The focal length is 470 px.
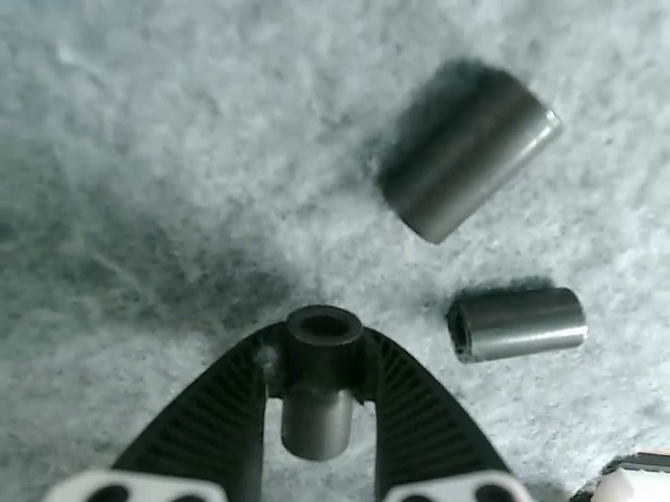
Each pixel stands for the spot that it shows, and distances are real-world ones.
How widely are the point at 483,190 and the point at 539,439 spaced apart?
14.1 cm

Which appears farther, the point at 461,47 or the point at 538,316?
the point at 538,316

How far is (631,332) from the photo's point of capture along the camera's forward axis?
6.24 inches

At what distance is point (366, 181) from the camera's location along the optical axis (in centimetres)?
10.7

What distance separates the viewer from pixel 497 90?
90 mm

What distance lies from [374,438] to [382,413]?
8.2 cm

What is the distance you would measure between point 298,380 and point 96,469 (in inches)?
3.75

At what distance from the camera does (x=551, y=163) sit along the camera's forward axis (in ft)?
0.370

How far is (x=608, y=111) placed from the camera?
107mm

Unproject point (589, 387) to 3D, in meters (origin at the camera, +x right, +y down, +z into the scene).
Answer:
(0.089, 0.050, 0.175)

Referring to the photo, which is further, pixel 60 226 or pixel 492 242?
pixel 492 242

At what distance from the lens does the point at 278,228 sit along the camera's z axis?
0.362ft

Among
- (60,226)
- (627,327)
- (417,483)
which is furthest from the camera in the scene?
(627,327)

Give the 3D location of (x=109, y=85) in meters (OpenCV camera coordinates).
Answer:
(-0.043, -0.030, 0.086)

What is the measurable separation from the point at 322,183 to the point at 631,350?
131 millimetres

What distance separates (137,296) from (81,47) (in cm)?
5.7

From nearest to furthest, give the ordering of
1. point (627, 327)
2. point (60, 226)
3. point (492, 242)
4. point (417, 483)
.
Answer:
point (417, 483) < point (60, 226) < point (492, 242) < point (627, 327)

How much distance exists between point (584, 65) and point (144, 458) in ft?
0.369

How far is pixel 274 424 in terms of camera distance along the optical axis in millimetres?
154

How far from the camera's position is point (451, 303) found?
0.446 feet

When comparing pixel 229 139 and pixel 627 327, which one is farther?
pixel 627 327

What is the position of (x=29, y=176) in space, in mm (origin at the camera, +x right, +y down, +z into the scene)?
(-63, -15, 93)

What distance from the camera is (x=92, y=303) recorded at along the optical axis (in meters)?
0.114
